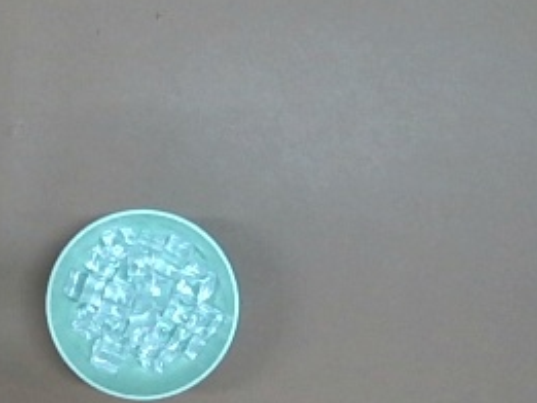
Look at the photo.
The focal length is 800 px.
Teleop here, how wide is the pale green bowl so I can set the jaws?
~0.136 m
Can you tell how far the pale green bowl is from the camera?
~0.582 m
